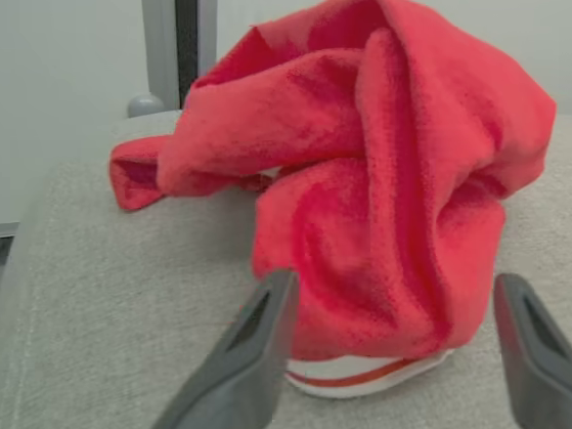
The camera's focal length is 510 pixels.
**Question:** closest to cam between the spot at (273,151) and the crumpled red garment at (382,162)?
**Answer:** crumpled red garment at (382,162)

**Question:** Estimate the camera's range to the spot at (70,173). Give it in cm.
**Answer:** 31.9

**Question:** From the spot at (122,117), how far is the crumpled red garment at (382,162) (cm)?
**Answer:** 55.6

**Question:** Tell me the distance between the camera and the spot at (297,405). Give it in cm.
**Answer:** 16.4

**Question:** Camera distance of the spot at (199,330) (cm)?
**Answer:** 19.6

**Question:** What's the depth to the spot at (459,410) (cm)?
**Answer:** 15.8

